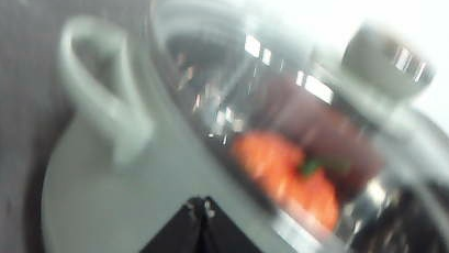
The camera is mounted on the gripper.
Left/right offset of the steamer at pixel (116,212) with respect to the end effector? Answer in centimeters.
4 centimeters to the left

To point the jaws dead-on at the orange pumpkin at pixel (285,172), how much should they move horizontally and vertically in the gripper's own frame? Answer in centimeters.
5 centimeters to the right, 7 centimeters down

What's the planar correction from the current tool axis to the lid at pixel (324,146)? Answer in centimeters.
8 centimeters to the right, 7 centimeters down

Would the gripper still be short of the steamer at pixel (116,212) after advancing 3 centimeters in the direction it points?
yep

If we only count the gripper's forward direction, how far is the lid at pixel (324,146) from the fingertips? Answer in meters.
0.20 meters

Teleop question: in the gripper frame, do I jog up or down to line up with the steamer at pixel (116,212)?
down

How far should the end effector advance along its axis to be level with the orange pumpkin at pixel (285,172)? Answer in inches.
6 inches

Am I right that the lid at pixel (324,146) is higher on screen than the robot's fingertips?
yep

